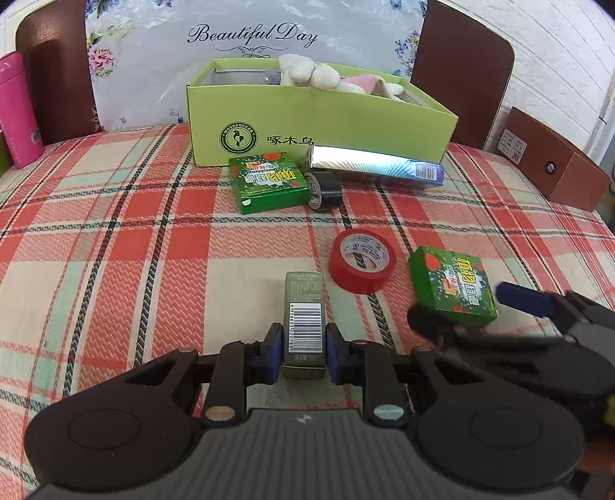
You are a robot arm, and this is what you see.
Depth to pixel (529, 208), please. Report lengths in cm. 33.1 cm
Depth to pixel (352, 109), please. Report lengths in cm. 23.8 cm
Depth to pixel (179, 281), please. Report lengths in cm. 18.2 cm
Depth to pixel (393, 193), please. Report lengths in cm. 28.4 cm
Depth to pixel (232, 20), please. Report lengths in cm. 26.2 cm
